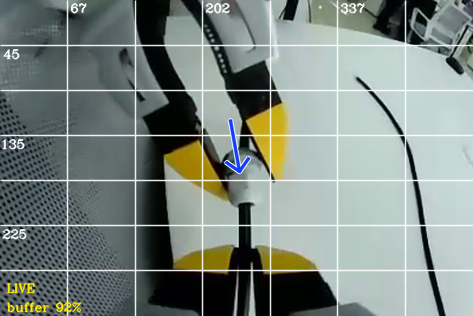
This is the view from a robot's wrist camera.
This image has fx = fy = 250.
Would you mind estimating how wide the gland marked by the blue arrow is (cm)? roughly 2.2 centimeters
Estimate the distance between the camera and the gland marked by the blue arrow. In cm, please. roughly 12.7 centimeters
